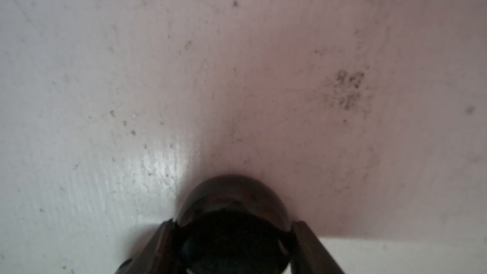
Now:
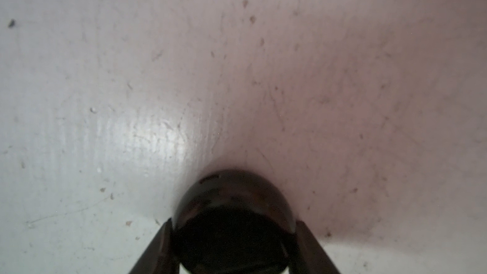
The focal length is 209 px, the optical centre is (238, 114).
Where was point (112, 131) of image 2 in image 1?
[59, 223]
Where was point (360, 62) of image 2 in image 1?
[221, 147]
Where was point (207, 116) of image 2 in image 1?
[123, 201]
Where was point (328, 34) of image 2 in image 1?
[190, 132]
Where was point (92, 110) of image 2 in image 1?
[41, 210]
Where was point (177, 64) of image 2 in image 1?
[91, 170]
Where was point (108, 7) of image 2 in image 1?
[33, 141]
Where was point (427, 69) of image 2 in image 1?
[273, 143]
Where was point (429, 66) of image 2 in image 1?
[274, 141]
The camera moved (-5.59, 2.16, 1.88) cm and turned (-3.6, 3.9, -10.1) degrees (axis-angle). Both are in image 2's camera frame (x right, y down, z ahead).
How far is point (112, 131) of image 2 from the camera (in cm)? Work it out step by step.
In image 1: (59, 223)
Lens distortion: small, but non-square pixels can throw off triangulation
Depth ≈ 8.5 cm
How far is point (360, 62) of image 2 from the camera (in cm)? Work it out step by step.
In image 1: (221, 147)
Lens distortion: small
With the camera's turn undone = (221, 147) rotated by (3.6, -3.9, 10.1) degrees = (202, 129)
Shift in x = 202 - 360 = -158 px
Pixels from centre = 202 - 238 = -36 px
Depth = (focal length * move right - pixels from centre * move ahead) / shift = (209 * (-5.59) - (-36) * 1.88) / (-158) = (-1168.31 - (-67.68)) / (-158) = -1100.63 / (-158) = 7.0 cm
